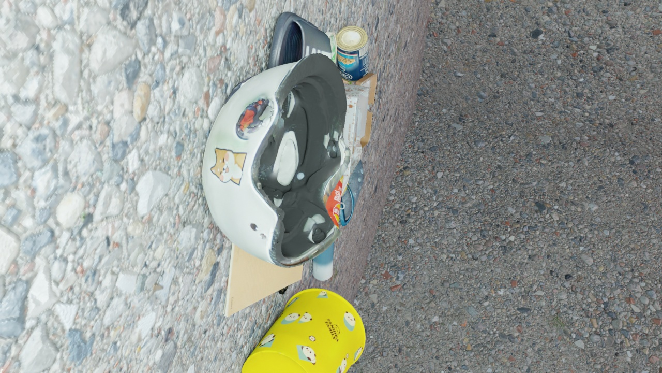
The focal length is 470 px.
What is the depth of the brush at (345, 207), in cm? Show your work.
Opposite edges: (349, 188), (342, 226)
Physical size across the line of sight ≈ 10.9 cm
Size in the image = √((349 − 342)² + (226 − 188)²) = 39 px
Depth = focal length × physical size / size in the image = 470 × 10.9 / 39 = 131.4 cm
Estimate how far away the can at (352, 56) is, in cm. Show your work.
Opposite edges: (351, 26), (353, 80)
Physical size across the line of sight ≈ 12.7 cm
Size in the image = √((353 − 351)² + (80 − 26)²) = 54 px
Depth = focal length × physical size / size in the image = 470 × 12.7 / 54 = 110.5 cm
